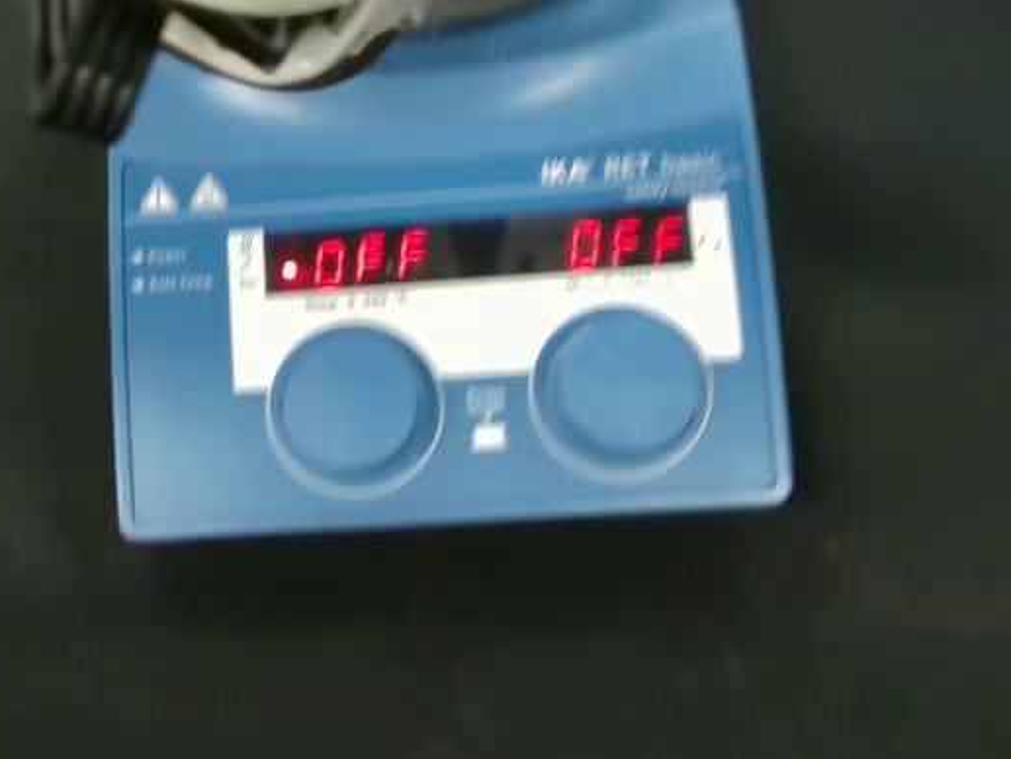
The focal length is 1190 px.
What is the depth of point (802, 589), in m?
0.29
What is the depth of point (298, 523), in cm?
27.8
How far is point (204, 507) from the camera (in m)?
0.28
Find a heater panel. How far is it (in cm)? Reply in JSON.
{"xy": [444, 464], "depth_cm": 27.9}
